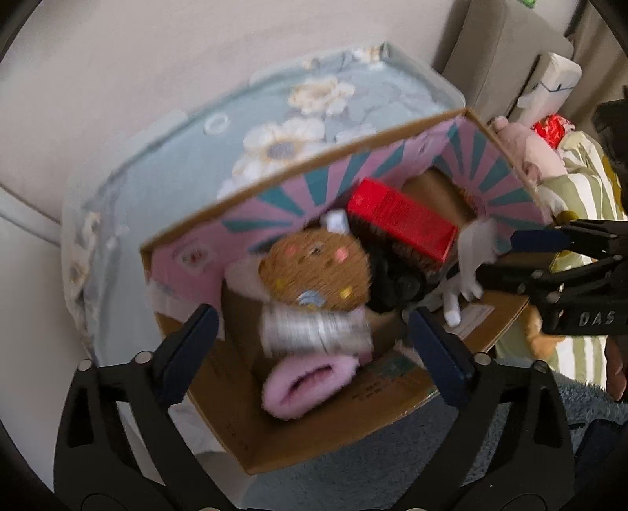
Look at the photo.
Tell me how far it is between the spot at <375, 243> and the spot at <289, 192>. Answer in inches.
3.3 in
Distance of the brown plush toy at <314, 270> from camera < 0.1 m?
no
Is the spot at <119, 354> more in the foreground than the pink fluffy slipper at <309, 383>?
no
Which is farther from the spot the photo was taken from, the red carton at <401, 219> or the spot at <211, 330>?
the red carton at <401, 219>
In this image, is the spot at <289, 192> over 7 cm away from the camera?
yes
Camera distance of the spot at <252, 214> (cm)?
17.3 cm
